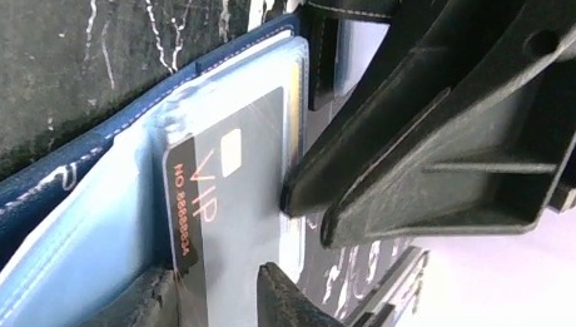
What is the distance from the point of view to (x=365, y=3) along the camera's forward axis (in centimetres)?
19.2

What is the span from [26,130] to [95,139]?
0.047ft

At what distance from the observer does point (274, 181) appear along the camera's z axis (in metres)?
0.17

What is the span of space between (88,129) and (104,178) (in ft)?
0.04

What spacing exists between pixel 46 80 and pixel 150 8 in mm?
35

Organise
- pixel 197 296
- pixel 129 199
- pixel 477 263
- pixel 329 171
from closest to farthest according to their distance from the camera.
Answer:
pixel 129 199 → pixel 197 296 → pixel 329 171 → pixel 477 263

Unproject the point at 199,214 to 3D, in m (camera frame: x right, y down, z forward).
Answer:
(-0.023, 0.013, 0.139)

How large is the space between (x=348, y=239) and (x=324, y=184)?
0.066 feet

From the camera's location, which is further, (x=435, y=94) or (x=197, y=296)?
(x=435, y=94)

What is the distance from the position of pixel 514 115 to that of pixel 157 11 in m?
0.12

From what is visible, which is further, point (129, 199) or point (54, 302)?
point (129, 199)

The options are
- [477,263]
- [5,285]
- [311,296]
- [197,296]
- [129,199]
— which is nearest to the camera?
[5,285]

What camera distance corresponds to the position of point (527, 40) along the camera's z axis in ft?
0.54

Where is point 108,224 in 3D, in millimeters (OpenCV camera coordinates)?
(-38, 13, 111)

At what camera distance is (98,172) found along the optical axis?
10.5cm

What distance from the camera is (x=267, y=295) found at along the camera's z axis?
0.12 metres

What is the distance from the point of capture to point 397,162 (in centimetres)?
16.2

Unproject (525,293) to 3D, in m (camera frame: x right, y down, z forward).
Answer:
(0.292, 0.163, 0.696)

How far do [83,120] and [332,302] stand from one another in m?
0.26

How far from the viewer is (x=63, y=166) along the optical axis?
9.9 centimetres

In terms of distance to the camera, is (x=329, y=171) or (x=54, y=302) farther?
(x=329, y=171)

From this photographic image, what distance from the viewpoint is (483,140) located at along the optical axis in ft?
0.59

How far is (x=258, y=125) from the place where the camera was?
156 millimetres
